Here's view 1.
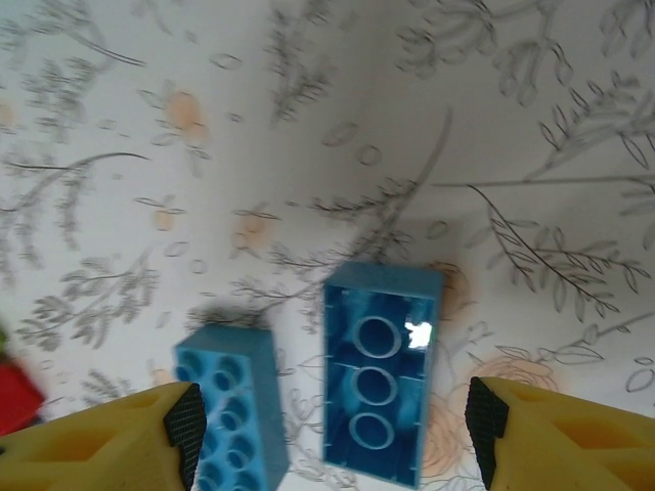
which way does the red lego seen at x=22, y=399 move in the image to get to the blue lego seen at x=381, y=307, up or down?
up
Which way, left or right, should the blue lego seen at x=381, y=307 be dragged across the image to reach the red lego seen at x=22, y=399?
left
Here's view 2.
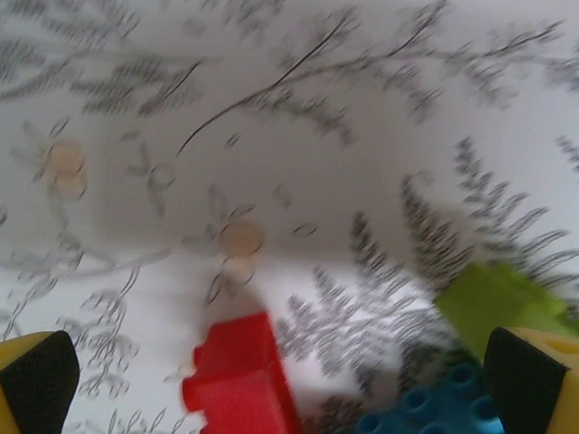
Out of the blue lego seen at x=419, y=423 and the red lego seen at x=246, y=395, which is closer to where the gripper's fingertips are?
red lego
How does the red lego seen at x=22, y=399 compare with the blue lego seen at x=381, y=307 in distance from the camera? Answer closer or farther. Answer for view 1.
farther
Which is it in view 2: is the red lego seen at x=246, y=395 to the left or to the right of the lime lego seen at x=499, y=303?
left
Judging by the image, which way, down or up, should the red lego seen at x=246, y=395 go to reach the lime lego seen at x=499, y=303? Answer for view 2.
up
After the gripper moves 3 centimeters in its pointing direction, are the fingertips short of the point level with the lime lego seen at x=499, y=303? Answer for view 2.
No.
